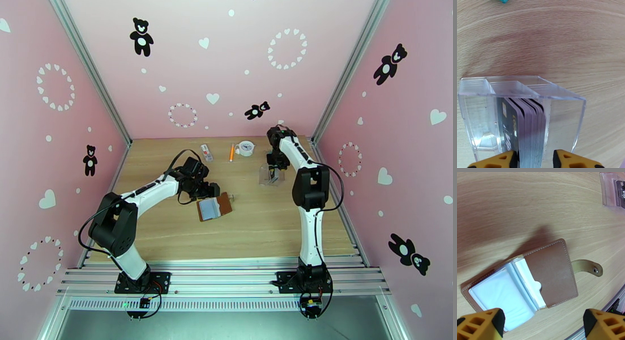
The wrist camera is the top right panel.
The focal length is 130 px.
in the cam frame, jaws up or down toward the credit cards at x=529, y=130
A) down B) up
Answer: B)
